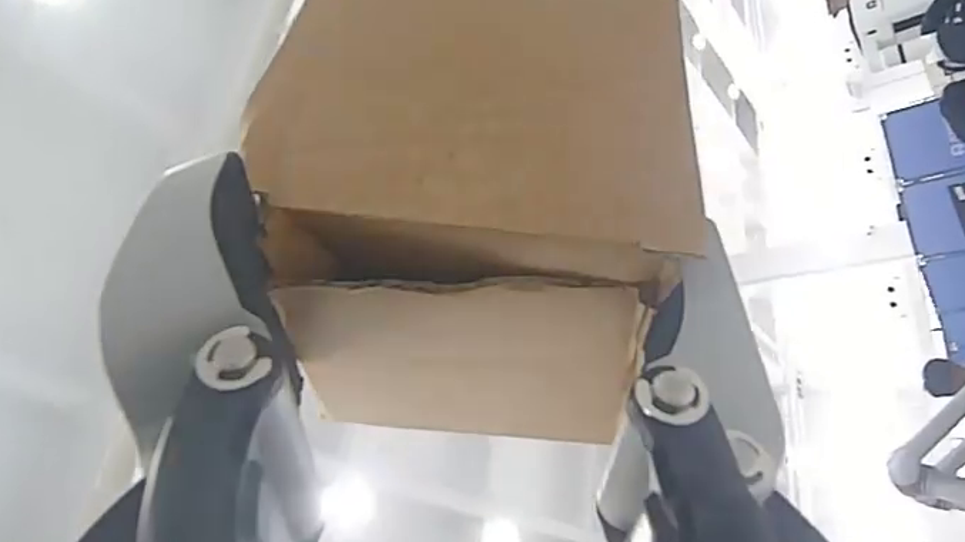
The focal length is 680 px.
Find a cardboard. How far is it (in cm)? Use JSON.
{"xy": [468, 151], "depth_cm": 11.6}
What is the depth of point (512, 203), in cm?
10.7
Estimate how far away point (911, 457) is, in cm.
298.1
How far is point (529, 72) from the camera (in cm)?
12.8
